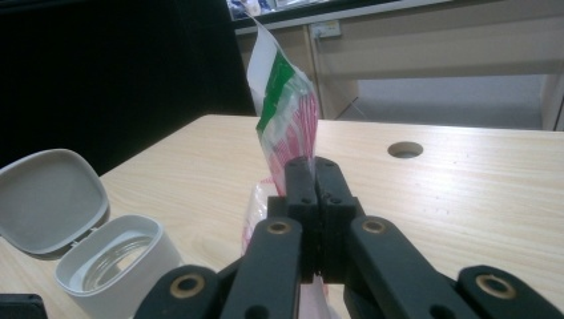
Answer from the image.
How do the spot at x=142, y=27 and the spot at x=208, y=184 compare, which is closer to the camera?
spot at x=208, y=184

Looking at this photo, what's the depth of the spot at x=491, y=60 in cm? Just the number.
142.6

What's the distance from my viewpoint to the spot at x=563, y=162 in cm? Just the number.
35.0

I want to know how far the spot at x=353, y=166 is from the camera. Give it in cm. Just the number.
43.6

What is the depth value of the spot at x=317, y=31 in cm? Just the number.
173.6

Distance, the spot at x=208, y=184 to the spot at x=491, y=60 in cm? Just the number.
159.1

